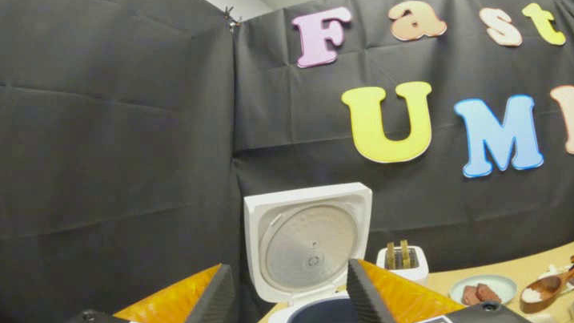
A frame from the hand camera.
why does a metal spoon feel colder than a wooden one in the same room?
Metal conducts heat away from your hand faster than wood does.
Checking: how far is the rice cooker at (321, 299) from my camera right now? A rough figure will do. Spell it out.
four hundred seventy-four millimetres
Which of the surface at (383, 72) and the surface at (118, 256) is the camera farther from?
the surface at (383, 72)
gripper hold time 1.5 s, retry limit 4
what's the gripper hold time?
1.5 s
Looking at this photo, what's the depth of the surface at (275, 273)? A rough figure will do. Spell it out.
four hundred forty-eight millimetres
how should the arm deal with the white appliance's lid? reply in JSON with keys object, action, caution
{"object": "white appliance lid", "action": "push down gently from the top edge until it closes", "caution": "keep the fingers clear of the hinge and rim"}
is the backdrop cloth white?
No, the backdrop cloth is black.
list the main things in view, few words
open white cooker, colourful letters, black cloth backdrop, small plates with food, orange gripper fingers
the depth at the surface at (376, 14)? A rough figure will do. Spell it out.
nine hundred forty-three millimetres
